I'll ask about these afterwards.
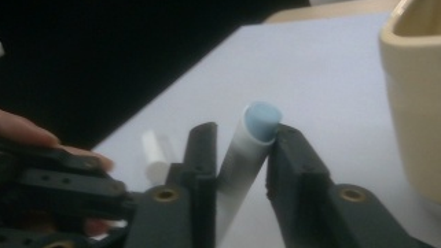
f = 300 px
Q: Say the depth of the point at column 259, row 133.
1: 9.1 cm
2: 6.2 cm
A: 1
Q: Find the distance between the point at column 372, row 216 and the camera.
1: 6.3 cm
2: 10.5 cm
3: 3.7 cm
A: 1
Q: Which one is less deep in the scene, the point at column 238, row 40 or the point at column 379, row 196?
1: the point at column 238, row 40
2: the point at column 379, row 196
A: 2
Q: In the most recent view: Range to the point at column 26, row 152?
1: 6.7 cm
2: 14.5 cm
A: 2
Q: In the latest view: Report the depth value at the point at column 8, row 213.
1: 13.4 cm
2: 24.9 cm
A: 1
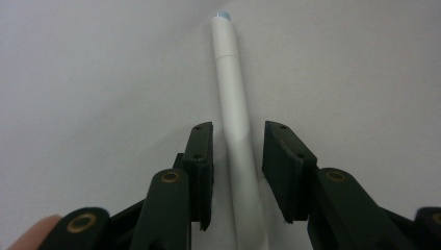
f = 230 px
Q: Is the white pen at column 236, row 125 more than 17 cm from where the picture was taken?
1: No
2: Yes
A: 1
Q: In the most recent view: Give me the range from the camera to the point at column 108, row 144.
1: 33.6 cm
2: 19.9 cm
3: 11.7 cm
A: 3
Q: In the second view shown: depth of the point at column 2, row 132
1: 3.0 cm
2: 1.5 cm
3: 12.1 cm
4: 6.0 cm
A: 3
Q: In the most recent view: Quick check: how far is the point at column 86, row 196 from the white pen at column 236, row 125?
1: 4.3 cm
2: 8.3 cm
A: 2
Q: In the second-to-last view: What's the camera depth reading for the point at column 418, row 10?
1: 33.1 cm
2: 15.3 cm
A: 2
